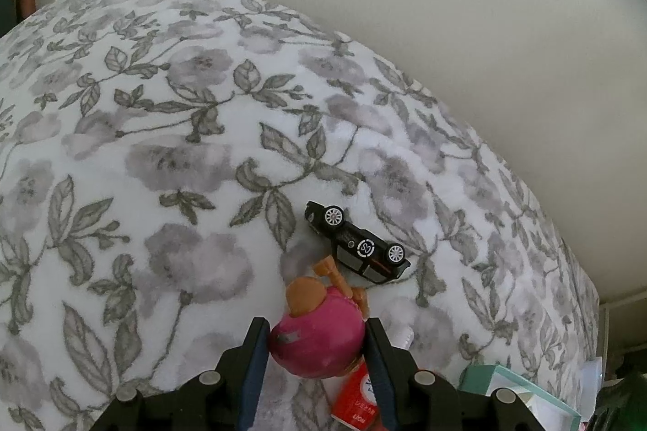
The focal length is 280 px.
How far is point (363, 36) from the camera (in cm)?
29.6
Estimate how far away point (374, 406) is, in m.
0.145
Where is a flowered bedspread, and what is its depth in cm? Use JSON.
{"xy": [143, 145], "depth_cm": 16.4}
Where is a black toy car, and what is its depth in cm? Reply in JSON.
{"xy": [379, 260], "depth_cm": 16.4}
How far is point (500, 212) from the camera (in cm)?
27.0
